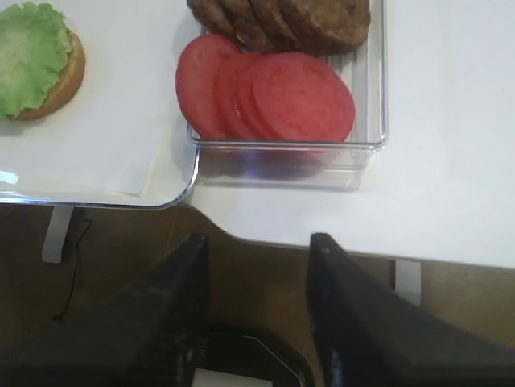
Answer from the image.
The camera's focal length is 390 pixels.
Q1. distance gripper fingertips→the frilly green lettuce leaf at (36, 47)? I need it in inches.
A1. 12.7

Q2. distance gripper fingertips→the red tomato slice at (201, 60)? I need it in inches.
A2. 7.5

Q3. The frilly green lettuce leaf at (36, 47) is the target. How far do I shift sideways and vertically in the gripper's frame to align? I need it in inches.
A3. 7.5 to the left; 1.9 up

